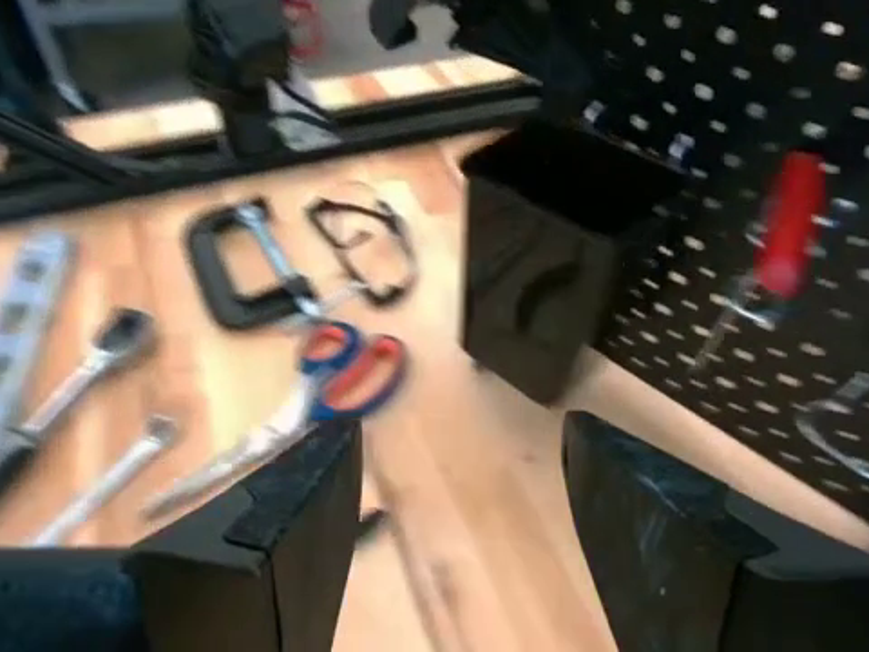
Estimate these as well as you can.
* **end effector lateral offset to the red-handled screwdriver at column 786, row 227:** right: 6.8 inches
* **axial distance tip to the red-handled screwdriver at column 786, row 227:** 7.3 inches
